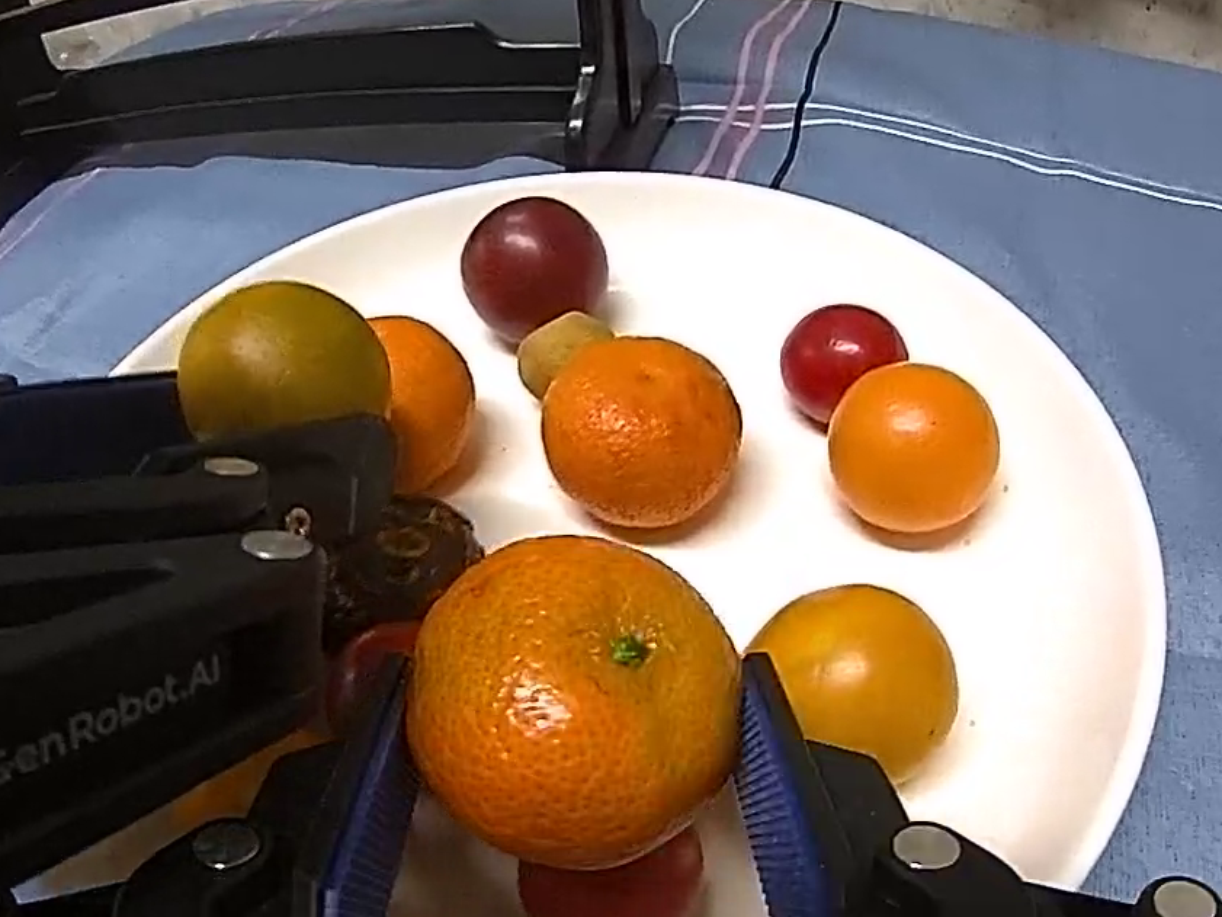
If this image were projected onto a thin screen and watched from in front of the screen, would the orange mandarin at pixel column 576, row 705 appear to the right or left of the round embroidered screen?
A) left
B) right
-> B)
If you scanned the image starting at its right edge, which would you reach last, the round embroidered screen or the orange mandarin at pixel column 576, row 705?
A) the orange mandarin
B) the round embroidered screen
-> B)
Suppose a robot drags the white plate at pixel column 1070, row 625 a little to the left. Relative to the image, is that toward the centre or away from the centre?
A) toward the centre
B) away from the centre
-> A)
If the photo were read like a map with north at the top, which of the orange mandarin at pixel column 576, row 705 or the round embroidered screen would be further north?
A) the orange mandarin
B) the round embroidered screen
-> B)
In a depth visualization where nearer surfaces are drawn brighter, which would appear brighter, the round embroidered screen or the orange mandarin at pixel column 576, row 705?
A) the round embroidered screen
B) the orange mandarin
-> B)
